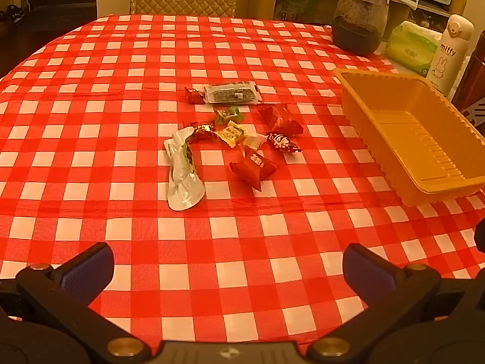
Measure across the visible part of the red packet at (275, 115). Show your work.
Physical size ≈ 5.7 cm
Opposite edges: (267, 104), (291, 135)
Size in pixels = √((291 - 267)² + (135 - 104)²) = 39 px
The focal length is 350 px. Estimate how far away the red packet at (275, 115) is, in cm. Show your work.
Depth = focal length × physical size / size in pixels = 350 × 5.7 / 39 = 51.2 cm
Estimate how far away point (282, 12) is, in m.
1.490
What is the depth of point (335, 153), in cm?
47.2
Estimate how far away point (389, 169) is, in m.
0.430
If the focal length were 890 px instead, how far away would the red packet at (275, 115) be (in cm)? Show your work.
Depth = focal length × physical size / size in pixels = 890 × 5.7 / 39 = 130.1 cm
